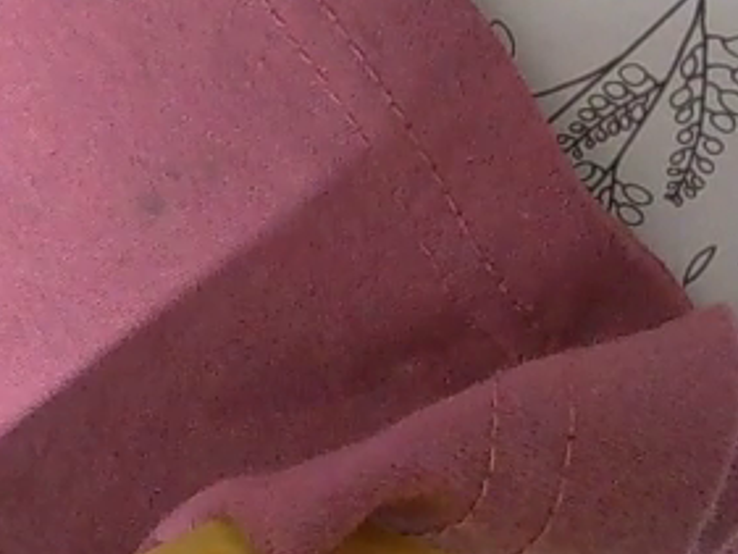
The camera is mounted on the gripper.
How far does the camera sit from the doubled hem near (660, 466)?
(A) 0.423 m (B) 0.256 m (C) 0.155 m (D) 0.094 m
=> D
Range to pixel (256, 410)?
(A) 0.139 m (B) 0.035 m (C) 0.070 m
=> A
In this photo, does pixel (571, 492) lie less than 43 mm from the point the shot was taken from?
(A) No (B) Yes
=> A
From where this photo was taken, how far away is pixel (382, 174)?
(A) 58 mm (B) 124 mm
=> B
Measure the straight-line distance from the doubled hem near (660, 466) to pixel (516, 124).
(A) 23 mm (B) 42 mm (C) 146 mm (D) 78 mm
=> B
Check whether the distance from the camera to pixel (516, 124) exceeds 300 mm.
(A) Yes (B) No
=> B
